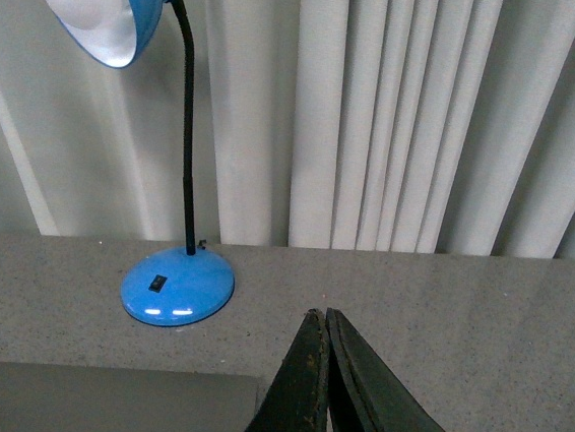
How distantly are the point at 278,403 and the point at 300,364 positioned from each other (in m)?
0.011

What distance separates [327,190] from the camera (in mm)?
539

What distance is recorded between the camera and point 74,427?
33.7 cm

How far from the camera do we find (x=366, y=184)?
536 mm

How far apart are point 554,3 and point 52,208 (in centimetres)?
66.6

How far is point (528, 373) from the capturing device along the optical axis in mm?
410

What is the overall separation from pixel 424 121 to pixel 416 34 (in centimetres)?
9.9

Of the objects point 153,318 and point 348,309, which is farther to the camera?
point 348,309

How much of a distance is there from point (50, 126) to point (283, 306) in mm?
386

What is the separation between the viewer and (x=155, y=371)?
15.41 inches

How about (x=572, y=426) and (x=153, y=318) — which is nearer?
(x=572, y=426)

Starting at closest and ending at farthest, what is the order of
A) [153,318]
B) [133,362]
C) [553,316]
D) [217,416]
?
[217,416]
[133,362]
[153,318]
[553,316]

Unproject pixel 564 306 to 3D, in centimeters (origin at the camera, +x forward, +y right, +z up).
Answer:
(50.1, 34.4, -11.3)

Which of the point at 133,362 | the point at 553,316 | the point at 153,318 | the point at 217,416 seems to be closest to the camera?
the point at 217,416

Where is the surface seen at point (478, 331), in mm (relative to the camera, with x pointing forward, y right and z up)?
(460, 219, -133)

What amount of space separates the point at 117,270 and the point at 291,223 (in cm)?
25.0

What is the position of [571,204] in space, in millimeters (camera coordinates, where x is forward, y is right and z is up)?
(538, 376, 15)

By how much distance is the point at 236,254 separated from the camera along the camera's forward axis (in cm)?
57.8

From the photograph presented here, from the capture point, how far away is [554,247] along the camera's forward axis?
585 millimetres

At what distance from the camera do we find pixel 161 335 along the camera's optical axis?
44.1cm

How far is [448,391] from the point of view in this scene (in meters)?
0.389

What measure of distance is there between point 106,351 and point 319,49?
39.6 cm

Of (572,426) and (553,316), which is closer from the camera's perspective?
(572,426)
